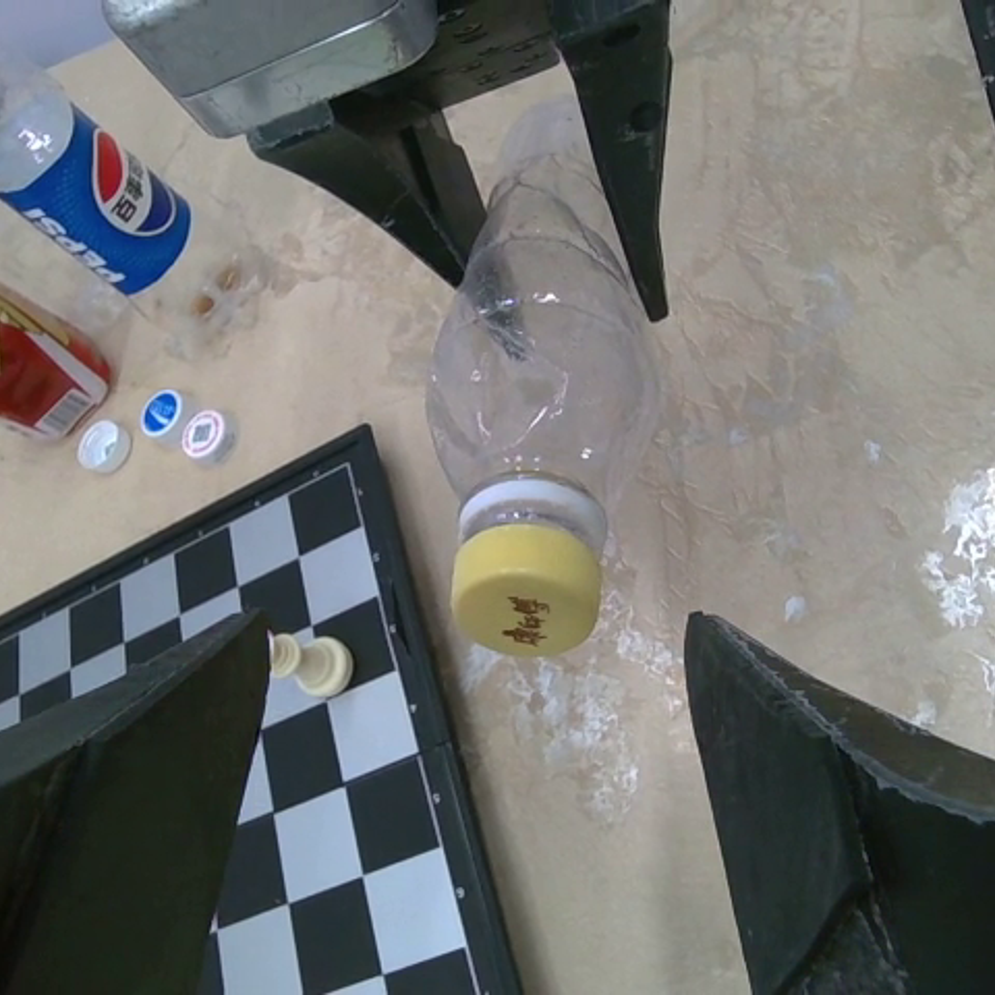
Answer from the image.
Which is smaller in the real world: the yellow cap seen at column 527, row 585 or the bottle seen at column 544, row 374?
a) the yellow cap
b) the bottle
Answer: a
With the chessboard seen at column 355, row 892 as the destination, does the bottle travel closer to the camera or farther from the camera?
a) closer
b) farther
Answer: b
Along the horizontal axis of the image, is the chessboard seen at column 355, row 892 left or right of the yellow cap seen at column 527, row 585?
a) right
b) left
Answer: b
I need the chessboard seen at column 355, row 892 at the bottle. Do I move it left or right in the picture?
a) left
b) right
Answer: b
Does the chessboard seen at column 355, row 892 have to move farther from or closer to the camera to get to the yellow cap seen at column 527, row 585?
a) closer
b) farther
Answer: a
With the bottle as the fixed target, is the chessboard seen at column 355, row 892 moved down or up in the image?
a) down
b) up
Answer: b
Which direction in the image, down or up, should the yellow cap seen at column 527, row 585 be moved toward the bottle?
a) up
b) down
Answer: a
